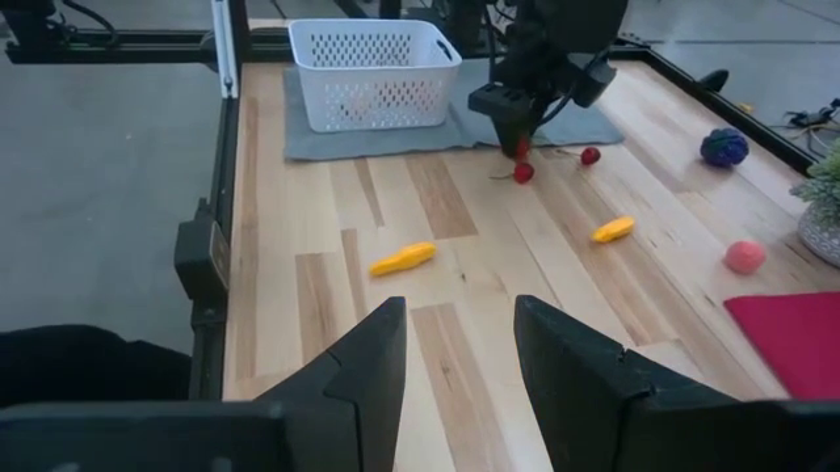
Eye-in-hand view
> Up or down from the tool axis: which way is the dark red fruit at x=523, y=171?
down
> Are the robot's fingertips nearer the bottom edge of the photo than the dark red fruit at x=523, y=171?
yes
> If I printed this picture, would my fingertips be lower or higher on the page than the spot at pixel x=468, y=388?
higher
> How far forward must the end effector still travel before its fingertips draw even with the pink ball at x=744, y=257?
28.6 centimetres
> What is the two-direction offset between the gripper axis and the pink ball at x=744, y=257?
right: 30.7 centimetres and down: 10.7 centimetres
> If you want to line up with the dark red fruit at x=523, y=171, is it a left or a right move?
right
